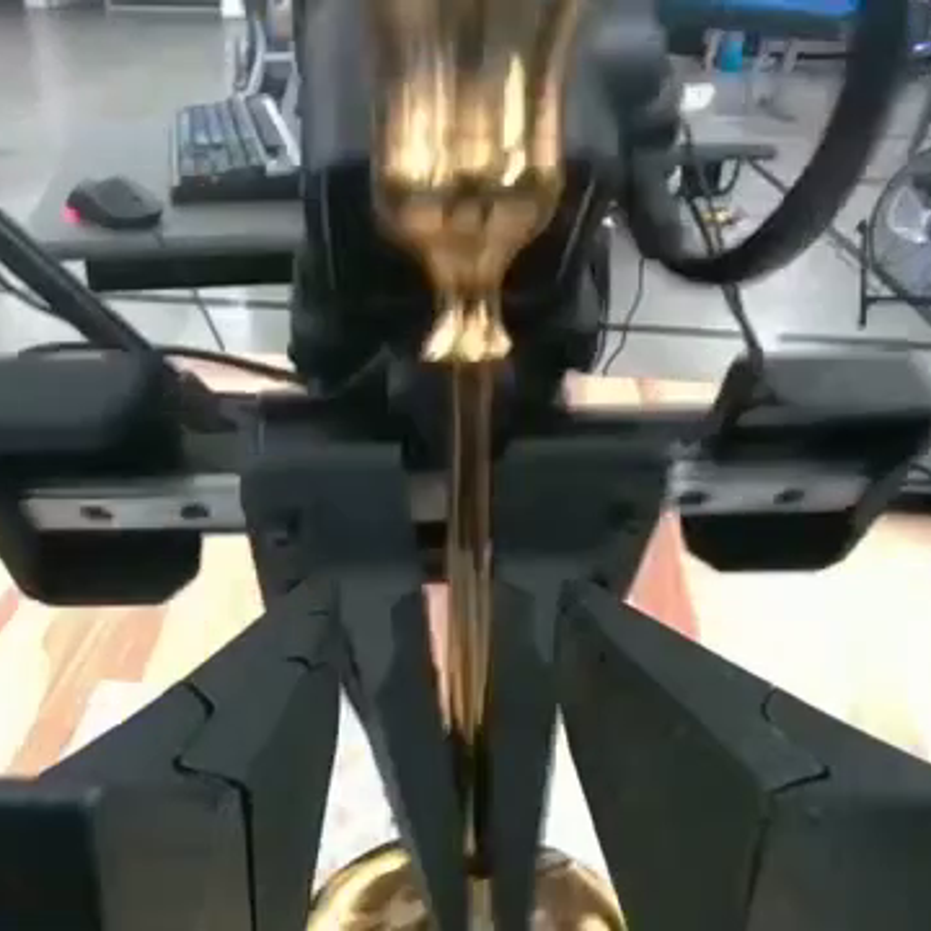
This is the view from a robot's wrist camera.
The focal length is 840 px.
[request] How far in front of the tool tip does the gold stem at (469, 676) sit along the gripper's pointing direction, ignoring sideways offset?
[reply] Around 1.4 centimeters forward.
